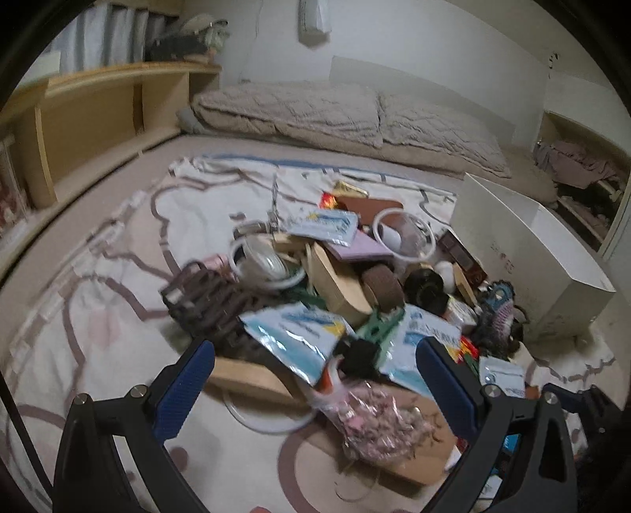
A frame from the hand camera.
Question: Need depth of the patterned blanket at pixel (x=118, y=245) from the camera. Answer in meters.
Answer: Approximately 0.239 meters.

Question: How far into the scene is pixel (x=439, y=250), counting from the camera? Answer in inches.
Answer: Approximately 11.3 inches.

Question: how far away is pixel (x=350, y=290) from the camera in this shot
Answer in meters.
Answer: 0.222 meters or so.

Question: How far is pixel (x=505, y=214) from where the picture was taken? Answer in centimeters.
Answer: Somewhere near 26.6 centimeters.

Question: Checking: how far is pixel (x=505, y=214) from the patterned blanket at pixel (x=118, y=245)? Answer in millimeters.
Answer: roughly 537 millimeters

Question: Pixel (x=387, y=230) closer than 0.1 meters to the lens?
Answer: no

